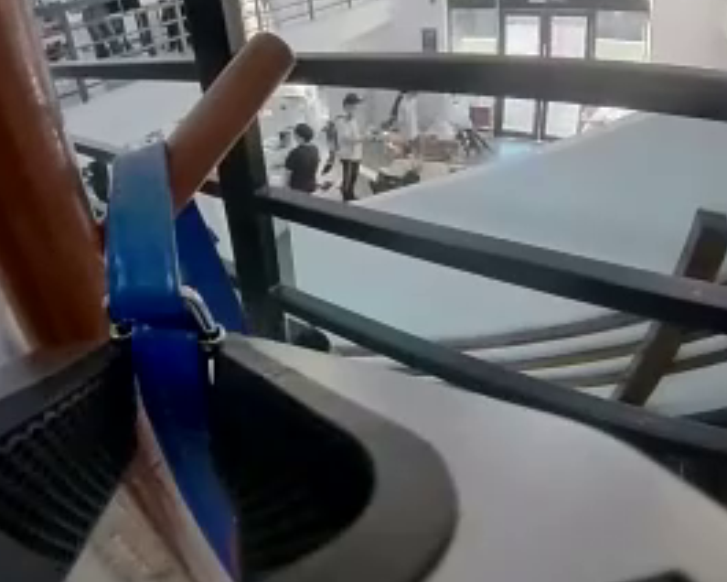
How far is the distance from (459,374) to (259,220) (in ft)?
0.967

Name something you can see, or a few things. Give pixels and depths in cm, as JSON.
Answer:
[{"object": "blue backpack strap", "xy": [155, 273], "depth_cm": 9.1}, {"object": "peg", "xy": [226, 122], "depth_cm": 11.0}]

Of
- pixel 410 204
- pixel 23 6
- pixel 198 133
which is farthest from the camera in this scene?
pixel 410 204

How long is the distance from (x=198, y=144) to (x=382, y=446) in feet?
0.288

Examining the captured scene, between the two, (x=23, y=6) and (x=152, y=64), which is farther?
(x=152, y=64)

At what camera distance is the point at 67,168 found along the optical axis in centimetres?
8.2

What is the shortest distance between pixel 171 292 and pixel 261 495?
0.052 m

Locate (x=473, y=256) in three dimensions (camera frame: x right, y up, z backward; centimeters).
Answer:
(10.6, 3.0, -43.6)

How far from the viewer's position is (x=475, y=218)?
74.07 inches

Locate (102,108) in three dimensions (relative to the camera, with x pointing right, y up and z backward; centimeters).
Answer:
(-208.6, 143.9, -272.9)

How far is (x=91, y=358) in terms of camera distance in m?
0.084

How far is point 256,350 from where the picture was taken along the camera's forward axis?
99 mm

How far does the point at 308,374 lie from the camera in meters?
0.093

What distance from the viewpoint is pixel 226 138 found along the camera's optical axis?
0.365 ft

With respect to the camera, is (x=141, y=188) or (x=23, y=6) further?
(x=141, y=188)

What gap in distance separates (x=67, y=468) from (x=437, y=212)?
1.948 m

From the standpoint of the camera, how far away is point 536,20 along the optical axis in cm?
539.3

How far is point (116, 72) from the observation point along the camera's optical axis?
19.39 inches
